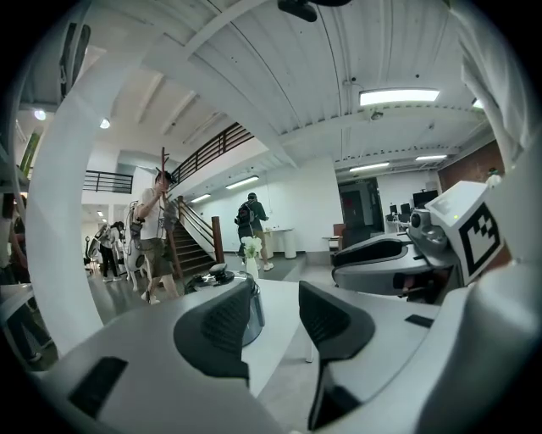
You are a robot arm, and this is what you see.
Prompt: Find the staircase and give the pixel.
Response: <182, 241>

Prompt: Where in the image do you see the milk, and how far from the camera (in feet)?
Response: I can't find the milk in this picture.

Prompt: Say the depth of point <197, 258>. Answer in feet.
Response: roughly 9.4 feet

